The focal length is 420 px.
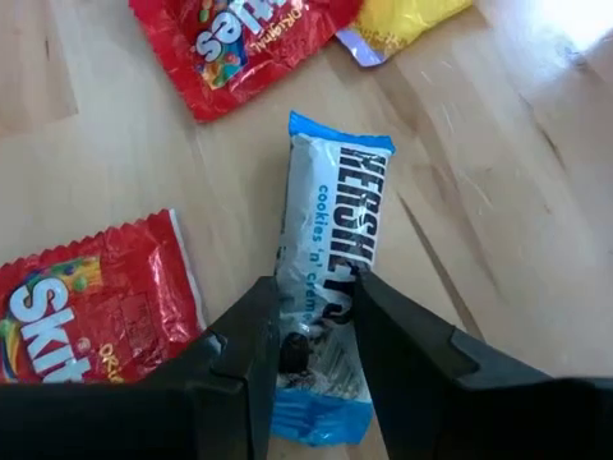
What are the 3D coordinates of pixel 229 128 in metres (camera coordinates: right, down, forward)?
(-0.026, -0.034, 0.136)

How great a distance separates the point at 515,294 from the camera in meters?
0.123

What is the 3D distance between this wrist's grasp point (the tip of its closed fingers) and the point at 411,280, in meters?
0.029

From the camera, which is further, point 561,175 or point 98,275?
point 561,175

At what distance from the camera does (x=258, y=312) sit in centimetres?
8.0

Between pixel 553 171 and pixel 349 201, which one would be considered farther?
pixel 553 171

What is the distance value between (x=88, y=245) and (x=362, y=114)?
0.312 feet

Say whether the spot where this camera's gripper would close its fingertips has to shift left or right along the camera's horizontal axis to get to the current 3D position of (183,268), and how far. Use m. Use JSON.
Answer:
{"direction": "left", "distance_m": 0.040}

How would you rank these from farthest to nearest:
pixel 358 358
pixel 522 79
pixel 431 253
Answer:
pixel 522 79, pixel 431 253, pixel 358 358

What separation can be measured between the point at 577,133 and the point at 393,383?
115mm

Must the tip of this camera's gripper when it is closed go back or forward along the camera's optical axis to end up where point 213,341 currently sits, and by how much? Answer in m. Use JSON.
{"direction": "back", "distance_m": 0.043}

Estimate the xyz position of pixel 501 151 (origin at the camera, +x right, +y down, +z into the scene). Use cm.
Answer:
(6.4, -2.6, 13.9)

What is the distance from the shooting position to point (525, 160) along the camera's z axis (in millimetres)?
138

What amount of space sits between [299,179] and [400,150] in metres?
0.042

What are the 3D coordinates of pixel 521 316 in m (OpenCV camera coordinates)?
(0.061, 0.025, 0.121)

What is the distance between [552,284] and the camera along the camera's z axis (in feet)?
0.409

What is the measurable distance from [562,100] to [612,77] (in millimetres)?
23

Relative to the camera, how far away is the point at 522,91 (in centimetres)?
14.7

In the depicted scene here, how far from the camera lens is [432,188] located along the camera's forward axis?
13.3 cm

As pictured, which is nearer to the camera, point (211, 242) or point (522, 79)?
point (211, 242)

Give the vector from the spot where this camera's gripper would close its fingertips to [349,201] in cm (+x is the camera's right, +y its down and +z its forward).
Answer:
(0.6, -2.6, 0.2)

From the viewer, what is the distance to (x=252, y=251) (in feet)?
0.402

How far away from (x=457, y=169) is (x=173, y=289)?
0.312 feet

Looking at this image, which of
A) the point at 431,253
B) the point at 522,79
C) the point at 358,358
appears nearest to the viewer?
the point at 358,358

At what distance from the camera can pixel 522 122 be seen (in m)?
0.143

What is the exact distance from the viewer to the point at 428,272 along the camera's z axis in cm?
12.4
